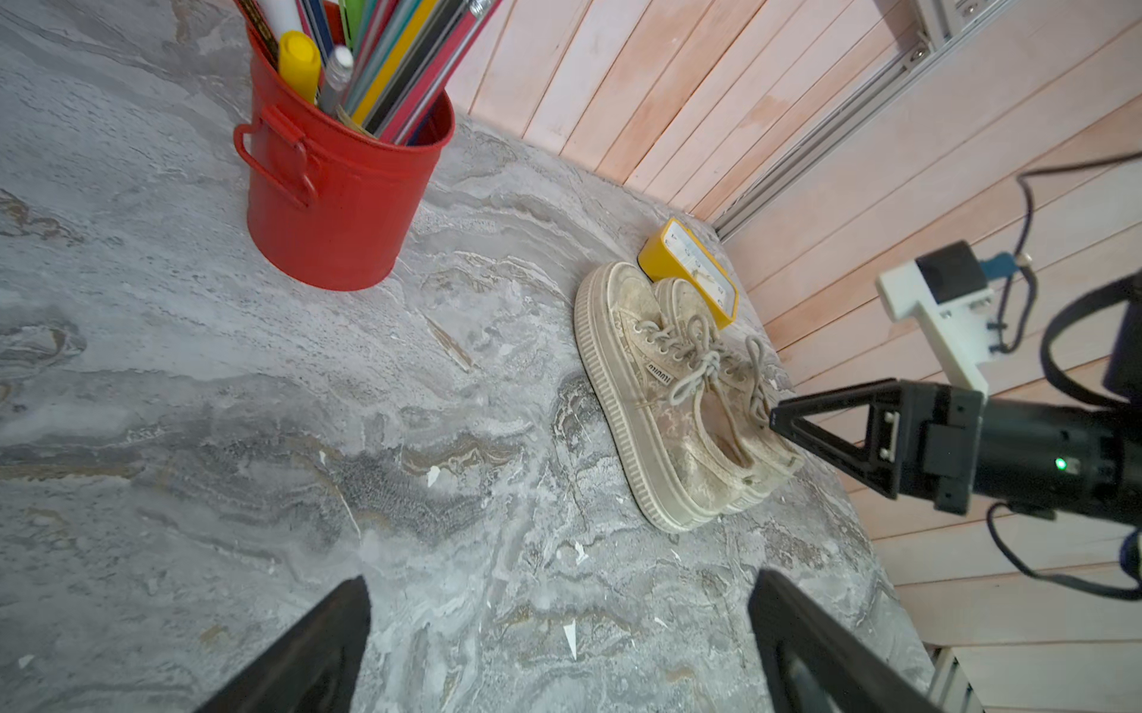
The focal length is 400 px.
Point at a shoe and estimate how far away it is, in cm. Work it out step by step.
Location: (652, 375)
Edge pixels: (615, 263), (711, 518)
Apparent size = √((711 - 615)² + (518 - 263)²) = 272 px
Real size ≈ 23.1 cm
Distance from the camera = focal length × real size / apparent size = 400 × 23.1 / 272 = 34.0 cm
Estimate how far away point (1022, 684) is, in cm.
50.8
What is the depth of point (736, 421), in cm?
36.4
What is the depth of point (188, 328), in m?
0.210
